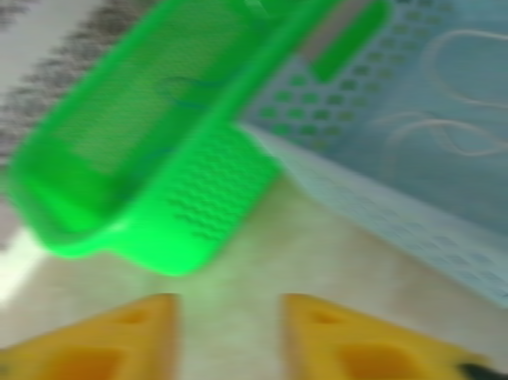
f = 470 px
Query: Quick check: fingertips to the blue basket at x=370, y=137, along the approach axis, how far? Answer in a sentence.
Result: The axial distance from the jaws to the blue basket at x=370, y=137 is 22.3 cm.
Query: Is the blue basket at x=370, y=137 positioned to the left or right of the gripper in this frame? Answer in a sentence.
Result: In this image, the blue basket at x=370, y=137 sits on the gripper's right.
